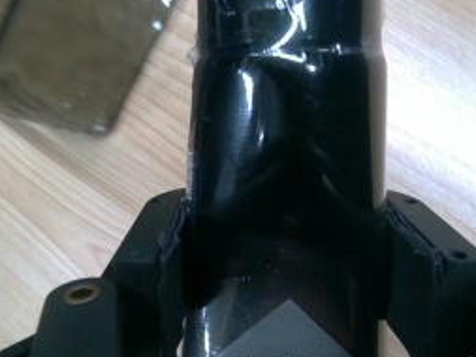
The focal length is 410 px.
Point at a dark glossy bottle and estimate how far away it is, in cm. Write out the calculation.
Location: (286, 286)
Edge pixels: (188, 193), (378, 201)
Span in the image = sqrt((378 - 188)^2 + (201 - 193)^2) = 190 px
True span ≈ 3.9 cm
Depth = focal length * true span / span in the image = 410 * 3.9 / 190 = 8.4 cm
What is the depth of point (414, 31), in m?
0.16
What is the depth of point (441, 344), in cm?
7.4
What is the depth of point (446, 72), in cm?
15.9
